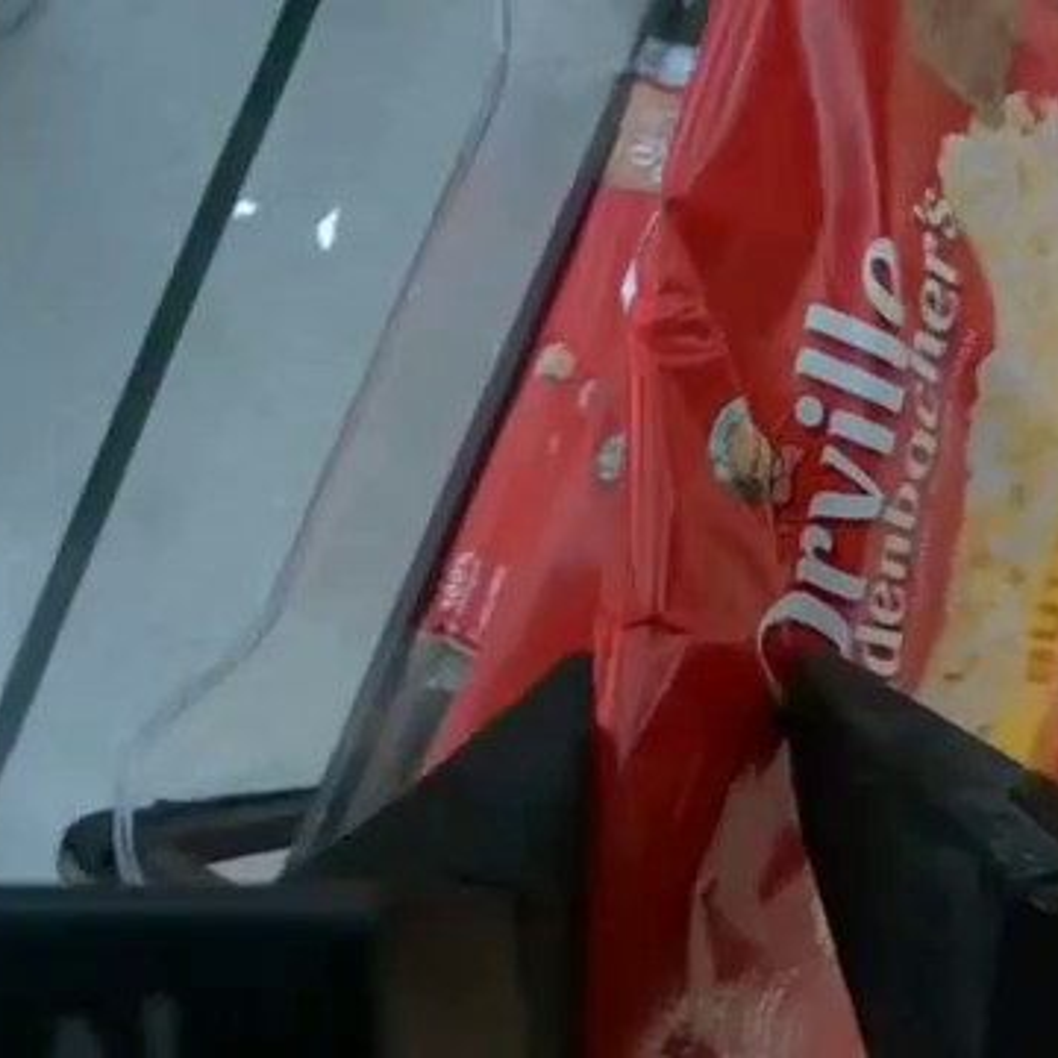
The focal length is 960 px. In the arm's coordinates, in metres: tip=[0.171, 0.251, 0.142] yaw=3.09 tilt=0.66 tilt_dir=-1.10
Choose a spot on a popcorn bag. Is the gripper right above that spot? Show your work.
Popcorn bag: pixel (909, 442)
Going straight down, the gripper lands at: (710, 704)
Offset right in the picture ~ 0.023 m
Offset up in the picture ~ 0.031 m
Picture right, in the arm's axes = (cos(yaw), sin(yaw)) = (cos(3.09), sin(3.09)) = (-0.999, 0.052)
Picture up, in the arm's axes = (-sin(yaw), cos(yaw)) = (-0.052, -0.999)
Move = offset right * picture right + offset up * picture up = 0.023 * (-0.999, 0.052) + 0.031 * (-0.052, -0.999) = (-0.025, -0.030) m
New position = tip + move = (0.171, 0.251) + (-0.025, -0.030) = (0.146, 0.221) m
Length of the move = sqrt((-0.025)**2 + (-0.030)**2) = 0.039 m
Lined up (within 0.02 m)? 0.039 >= 0.02, so no
